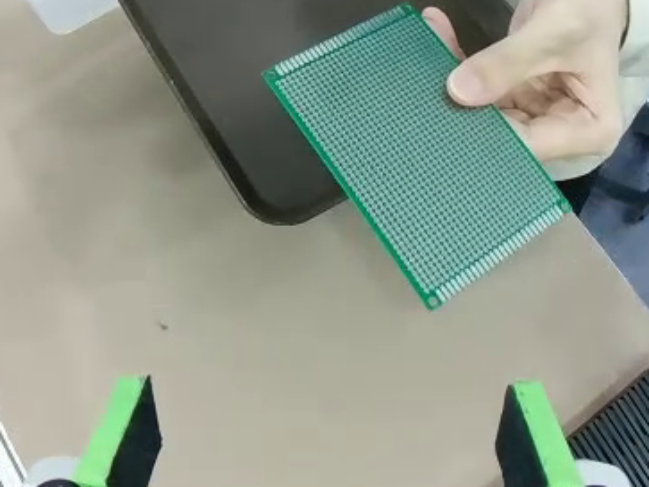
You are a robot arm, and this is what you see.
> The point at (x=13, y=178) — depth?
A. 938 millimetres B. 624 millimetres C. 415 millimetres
B
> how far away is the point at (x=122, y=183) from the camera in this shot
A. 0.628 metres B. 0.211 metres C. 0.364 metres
A
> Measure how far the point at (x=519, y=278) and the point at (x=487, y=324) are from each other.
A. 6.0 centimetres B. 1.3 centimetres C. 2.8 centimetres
A
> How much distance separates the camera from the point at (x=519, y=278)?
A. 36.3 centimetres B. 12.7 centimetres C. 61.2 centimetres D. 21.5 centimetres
C
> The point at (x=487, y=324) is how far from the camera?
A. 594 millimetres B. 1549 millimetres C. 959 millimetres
A
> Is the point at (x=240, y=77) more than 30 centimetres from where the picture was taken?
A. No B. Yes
B
